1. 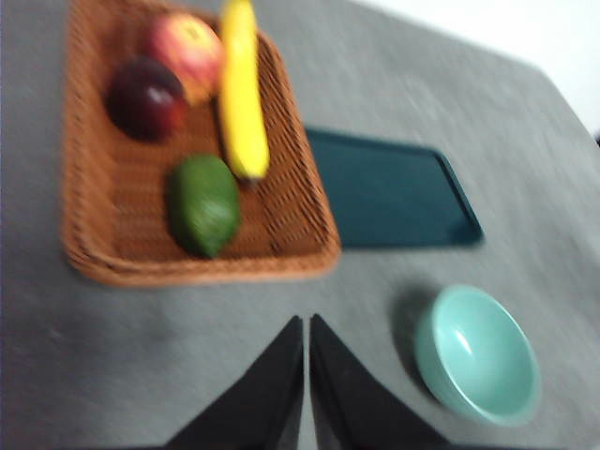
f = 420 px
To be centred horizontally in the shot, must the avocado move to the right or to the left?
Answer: right
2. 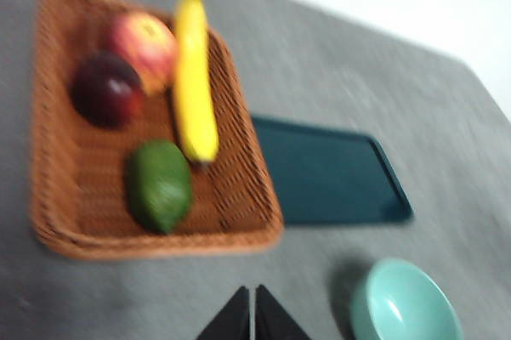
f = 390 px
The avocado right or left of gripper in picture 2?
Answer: left
